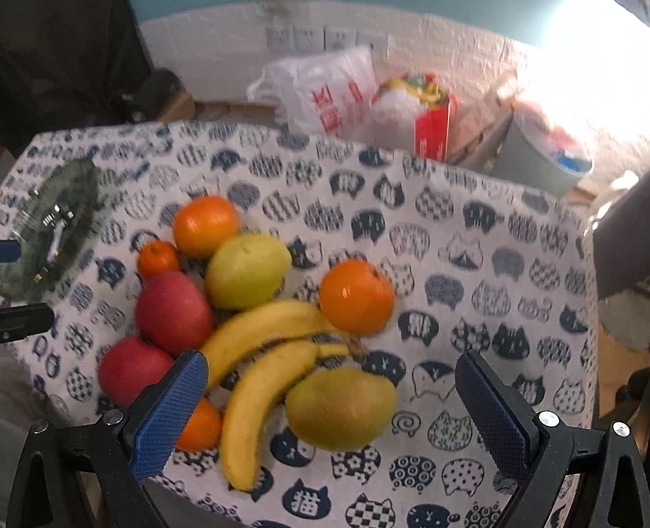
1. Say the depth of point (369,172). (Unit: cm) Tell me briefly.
It's about 32.3 centimeters away.
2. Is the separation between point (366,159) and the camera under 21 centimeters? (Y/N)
N
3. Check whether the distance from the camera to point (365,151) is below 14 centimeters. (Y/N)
N
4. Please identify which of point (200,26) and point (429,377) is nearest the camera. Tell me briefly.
It looks like point (429,377) is nearer.
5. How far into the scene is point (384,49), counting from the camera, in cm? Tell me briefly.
Close to 63.3 centimeters.
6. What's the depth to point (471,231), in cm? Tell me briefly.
Roughly 29.6 centimeters.
